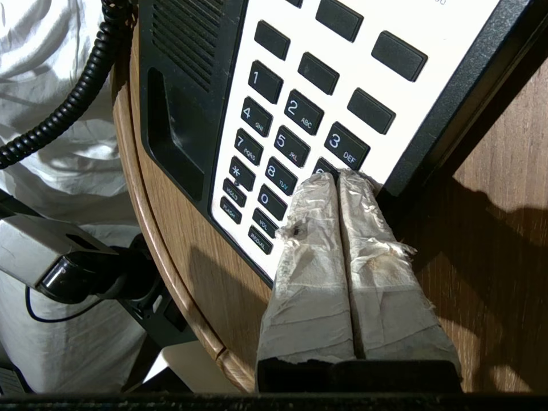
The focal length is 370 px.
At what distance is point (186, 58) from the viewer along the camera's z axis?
6.33 inches

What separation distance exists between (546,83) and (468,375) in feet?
0.401

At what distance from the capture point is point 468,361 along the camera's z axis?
0.498 ft

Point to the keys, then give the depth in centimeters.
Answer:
(302, 115), 12.5 centimeters

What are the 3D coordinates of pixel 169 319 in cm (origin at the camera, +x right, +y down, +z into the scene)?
(-17.4, 19.2, 62.6)

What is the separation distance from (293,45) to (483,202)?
89 mm

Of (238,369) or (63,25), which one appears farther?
(63,25)

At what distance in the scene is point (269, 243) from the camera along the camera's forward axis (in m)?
0.169

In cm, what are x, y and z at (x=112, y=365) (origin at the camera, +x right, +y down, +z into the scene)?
(-50.1, 49.6, 117.1)

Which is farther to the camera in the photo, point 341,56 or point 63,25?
point 63,25

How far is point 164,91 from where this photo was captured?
204mm

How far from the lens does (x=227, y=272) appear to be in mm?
264

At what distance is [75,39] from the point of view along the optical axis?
0.401m

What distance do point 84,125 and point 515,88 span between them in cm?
48.6

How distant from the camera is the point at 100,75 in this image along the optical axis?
26.5 cm

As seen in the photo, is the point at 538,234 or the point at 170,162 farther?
the point at 170,162

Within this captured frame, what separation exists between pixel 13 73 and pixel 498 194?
482 mm

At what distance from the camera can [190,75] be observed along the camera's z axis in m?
0.165
